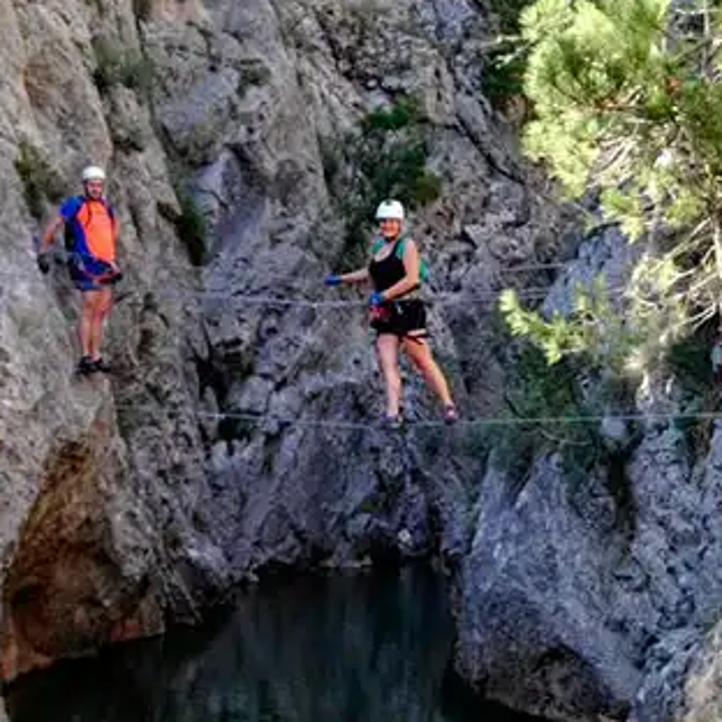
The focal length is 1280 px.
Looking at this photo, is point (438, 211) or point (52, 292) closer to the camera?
point (52, 292)

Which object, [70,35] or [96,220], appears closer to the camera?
[96,220]

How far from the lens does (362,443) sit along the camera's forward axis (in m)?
23.7

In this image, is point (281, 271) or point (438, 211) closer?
point (281, 271)

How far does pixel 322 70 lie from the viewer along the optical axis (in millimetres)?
25760

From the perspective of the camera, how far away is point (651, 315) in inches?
357

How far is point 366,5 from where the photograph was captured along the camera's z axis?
90.0 feet

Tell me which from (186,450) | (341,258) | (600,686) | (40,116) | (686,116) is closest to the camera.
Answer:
(686,116)

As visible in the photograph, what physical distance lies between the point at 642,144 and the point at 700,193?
532 mm

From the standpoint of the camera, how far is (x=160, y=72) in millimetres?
20218

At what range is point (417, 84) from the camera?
27.1 m

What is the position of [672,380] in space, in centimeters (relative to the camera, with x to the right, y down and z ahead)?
(303, 19, 1252)

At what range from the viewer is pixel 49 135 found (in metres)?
14.8

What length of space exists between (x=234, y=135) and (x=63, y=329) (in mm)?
8547

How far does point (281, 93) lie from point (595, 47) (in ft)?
49.8

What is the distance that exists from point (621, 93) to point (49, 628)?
10.1 metres

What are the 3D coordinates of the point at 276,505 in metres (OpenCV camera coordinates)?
(-1.41, 2.40, 21.32)

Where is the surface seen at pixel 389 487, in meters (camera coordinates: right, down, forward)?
(0.55, 2.42, 24.60)

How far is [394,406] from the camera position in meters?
11.2

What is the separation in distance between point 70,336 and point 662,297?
21.8 ft

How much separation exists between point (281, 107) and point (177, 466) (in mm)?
7366

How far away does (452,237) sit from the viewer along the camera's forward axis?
26438 mm

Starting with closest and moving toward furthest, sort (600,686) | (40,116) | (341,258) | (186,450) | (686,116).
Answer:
(686,116) < (600,686) < (40,116) < (186,450) < (341,258)
